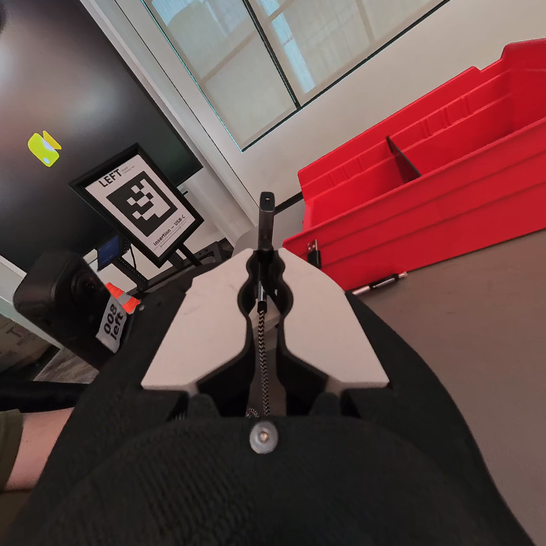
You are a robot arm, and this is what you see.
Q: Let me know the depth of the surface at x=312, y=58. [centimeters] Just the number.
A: 215.6
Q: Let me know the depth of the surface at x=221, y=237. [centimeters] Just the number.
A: 299.2
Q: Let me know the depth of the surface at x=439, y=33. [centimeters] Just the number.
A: 198.2
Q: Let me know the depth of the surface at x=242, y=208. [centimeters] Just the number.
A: 270.6
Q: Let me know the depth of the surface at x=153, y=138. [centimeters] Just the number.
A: 118.4
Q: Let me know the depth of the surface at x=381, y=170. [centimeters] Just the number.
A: 37.3
